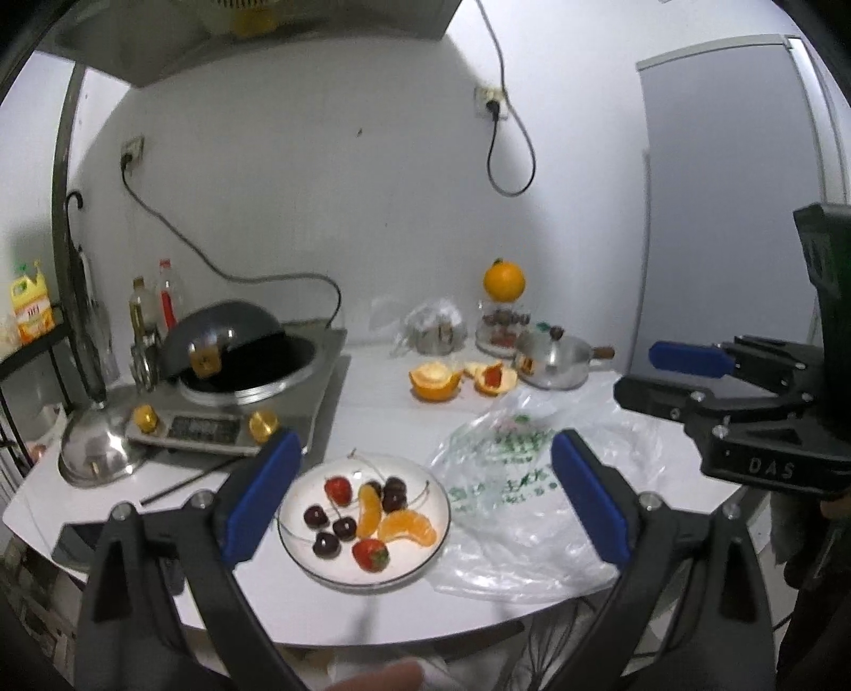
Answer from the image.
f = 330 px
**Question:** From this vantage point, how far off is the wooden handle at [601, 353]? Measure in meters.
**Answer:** 0.614 meters

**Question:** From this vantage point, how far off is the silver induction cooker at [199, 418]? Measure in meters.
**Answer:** 0.370 meters

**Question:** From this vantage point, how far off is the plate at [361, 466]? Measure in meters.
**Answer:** 0.382 meters

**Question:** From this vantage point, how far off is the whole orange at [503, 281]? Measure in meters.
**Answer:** 0.679 meters

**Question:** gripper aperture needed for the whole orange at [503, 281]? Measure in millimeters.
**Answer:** 91 millimeters

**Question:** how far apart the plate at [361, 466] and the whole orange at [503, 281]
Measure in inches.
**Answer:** 19.0 inches

